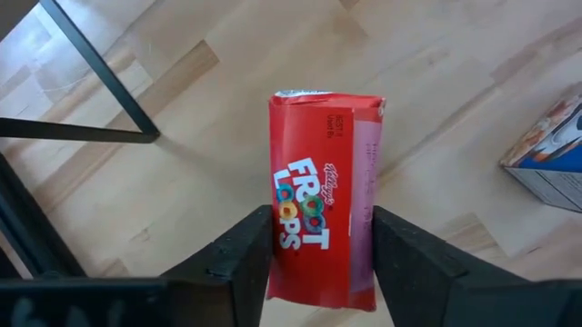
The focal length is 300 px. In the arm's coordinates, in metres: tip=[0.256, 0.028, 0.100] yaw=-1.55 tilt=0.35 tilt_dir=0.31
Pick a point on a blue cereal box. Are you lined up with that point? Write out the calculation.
Blue cereal box: at (542, 162)
Spot straight below the gripper: (320, 217)
Gap right in the image ≈ 0.125 m
Gap up in the image ≈ 0.020 m
Image right, in the arm's axes = (cos(yaw), sin(yaw)) = (cos(-1.55), sin(-1.55)) = (0.021, -1.000)
Image up, in the arm's axes = (-sin(yaw), cos(yaw)) = (1.000, 0.021)
Move = gap right × image right + gap up × image up = 0.125 × (0.021, -1.000) + 0.020 × (1.000, 0.021) = (0.023, -0.125) m
Target = tip + move = (0.256, 0.028) + (0.023, -0.125) = (0.279, -0.097) m
Distance to move = √(0.023² + (-0.125)²) = 0.127 m
Lined up (within 0.02 m)? 0.127 ≥ 0.02, so no
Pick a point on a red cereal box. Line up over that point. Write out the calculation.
Red cereal box: at (326, 123)
Spot straight below the gripper: (320, 217)
Gap right in the image ≈ 0.002 m
Gap up in the image ≈ 0.032 m
Image right, in the arm's axes = (cos(yaw), sin(yaw)) = (cos(-1.55), sin(-1.55)) = (0.021, -1.000)
Image up, in the arm's axes = (-sin(yaw), cos(yaw)) = (1.000, 0.021)
Move = gap right × image right + gap up × image up = 0.002 × (0.021, -1.000) + 0.032 × (1.000, 0.021) = (0.032, -0.001) m
Target = tip + move = (0.256, 0.028) + (0.032, -0.001) = (0.288, 0.027) m
Distance to move = √(0.032² + (-0.001)²) = 0.032 m
Lined up before the move (within 0.02 m)? 0.032 ≥ 0.02, so no
